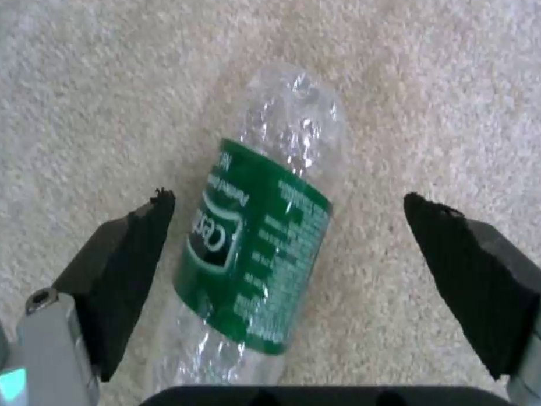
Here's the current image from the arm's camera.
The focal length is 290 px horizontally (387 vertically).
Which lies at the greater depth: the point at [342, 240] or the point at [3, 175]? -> The point at [342, 240] is deeper.
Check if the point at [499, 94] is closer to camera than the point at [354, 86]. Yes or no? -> No.
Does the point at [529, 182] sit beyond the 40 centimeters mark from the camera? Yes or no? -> No.
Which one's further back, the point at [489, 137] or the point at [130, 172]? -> The point at [489, 137] lies farther out.
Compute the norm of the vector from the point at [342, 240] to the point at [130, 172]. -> That's roughly 13.5 centimeters.
